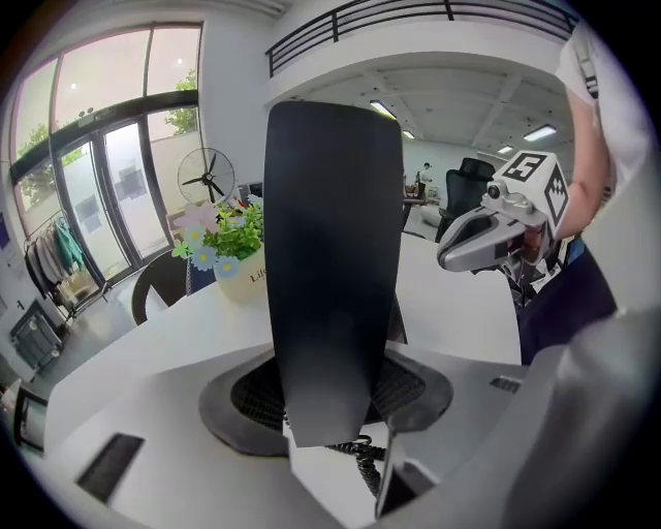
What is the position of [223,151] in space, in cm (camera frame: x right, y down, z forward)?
(-172.5, -188.6, 196.4)

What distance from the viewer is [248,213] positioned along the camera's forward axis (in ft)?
0.764

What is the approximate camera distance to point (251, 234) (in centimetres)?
23.6

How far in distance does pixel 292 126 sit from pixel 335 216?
0.142 feet

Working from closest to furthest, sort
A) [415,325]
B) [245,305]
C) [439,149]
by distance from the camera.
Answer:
[415,325] < [245,305] < [439,149]

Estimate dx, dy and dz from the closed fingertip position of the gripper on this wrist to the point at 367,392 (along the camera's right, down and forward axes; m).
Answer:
(0.018, 0.030, -0.027)

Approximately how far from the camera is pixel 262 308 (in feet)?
0.852

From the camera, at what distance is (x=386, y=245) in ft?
0.205

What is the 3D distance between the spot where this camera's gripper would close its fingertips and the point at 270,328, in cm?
15.9

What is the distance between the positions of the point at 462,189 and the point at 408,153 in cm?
420.5

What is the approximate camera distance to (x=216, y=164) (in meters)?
1.640

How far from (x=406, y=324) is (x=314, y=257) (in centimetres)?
22.6

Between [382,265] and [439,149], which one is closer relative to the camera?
[382,265]

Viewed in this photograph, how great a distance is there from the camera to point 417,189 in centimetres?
356.7

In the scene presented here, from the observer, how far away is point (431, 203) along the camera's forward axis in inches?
146.55

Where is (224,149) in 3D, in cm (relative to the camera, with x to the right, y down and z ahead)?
(-171.0, -192.4, 195.9)

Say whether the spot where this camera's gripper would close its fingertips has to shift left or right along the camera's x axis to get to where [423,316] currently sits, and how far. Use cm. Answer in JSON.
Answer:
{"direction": "right", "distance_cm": 15.4}

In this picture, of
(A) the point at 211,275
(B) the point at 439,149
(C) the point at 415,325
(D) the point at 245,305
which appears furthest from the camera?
(B) the point at 439,149

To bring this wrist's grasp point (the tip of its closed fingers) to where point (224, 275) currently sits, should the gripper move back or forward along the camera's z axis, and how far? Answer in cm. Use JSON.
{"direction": "forward", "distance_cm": 8.3}

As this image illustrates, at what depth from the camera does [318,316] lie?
0.222 ft

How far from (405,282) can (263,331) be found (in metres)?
0.280

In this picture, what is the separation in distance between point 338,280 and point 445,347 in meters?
0.234

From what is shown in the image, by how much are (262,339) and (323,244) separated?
0.697 feet

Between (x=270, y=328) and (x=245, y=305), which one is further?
(x=245, y=305)

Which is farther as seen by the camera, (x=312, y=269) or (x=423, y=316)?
(x=423, y=316)

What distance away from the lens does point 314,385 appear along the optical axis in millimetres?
79

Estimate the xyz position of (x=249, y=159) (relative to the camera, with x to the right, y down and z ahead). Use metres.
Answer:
(-1.407, -1.901, 2.332)
